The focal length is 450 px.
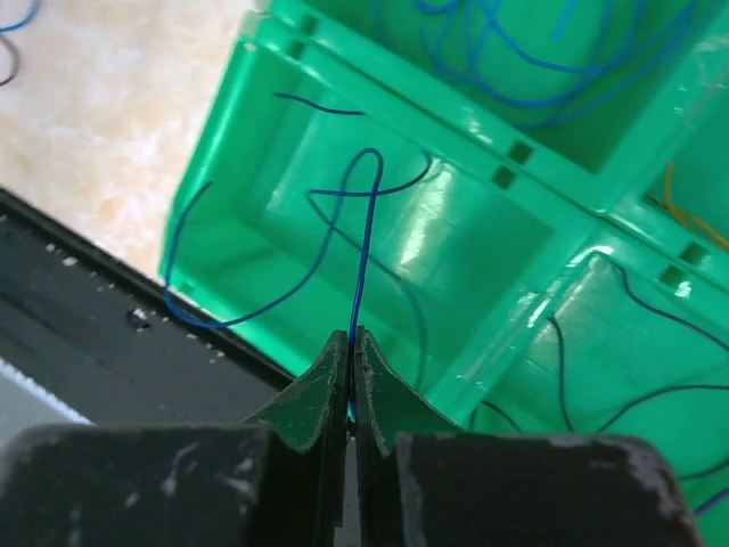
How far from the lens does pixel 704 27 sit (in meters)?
0.13

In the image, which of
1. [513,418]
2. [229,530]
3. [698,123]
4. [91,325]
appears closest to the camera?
[229,530]

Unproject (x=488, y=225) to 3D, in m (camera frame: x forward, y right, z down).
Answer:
(0.233, 0.064, -0.027)

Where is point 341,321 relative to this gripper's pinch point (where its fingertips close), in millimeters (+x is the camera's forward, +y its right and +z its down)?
(83, -8, 3)

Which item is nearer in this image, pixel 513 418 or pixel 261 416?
pixel 261 416

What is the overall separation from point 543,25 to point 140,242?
10.60 inches

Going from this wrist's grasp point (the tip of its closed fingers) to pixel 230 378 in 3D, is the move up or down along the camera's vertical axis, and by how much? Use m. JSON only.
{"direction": "down", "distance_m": 0.049}

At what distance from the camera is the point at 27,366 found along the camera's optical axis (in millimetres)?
347

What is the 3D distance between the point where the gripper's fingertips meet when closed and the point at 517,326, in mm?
62

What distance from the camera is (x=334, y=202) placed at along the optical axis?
0.25 meters

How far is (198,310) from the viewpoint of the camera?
300 millimetres

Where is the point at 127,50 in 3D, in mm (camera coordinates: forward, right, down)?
(268, -144, -138)

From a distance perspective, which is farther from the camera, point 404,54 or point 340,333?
point 404,54

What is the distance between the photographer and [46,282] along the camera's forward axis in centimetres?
32.6

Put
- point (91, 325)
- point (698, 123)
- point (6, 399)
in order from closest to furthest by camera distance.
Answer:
point (698, 123)
point (91, 325)
point (6, 399)

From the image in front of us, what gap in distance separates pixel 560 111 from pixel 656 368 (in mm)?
141

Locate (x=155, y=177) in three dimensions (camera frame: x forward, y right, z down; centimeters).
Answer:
(28.4, -13.4, -6.4)

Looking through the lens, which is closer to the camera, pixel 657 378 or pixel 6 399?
pixel 657 378

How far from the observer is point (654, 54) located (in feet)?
0.63

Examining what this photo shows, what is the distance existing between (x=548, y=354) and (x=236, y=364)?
0.20m

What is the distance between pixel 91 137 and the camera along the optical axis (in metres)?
0.29

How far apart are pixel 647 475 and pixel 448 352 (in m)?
0.23

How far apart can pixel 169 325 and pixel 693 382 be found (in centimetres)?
31.6

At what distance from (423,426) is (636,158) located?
0.391 feet

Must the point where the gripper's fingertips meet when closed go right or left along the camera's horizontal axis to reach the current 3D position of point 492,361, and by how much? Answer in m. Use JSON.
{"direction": "right", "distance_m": 0.052}

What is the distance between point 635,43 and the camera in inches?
7.67

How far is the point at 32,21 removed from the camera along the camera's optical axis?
280 millimetres
